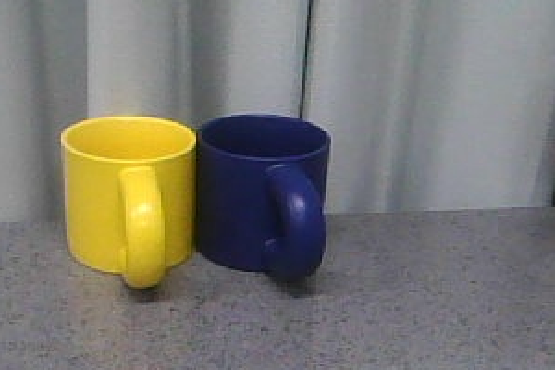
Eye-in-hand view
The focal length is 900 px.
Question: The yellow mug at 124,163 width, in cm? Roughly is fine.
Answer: The breadth of the yellow mug at 124,163 is about 8cm.

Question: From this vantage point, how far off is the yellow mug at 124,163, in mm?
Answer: Seen from the camera, the yellow mug at 124,163 lies at a depth of 560mm.

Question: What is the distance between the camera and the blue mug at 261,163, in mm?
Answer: From the viewpoint of this photo, the blue mug at 261,163 is 566mm away.

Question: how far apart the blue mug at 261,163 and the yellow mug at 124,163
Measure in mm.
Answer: The blue mug at 261,163 and the yellow mug at 124,163 sit about 85mm from each other.

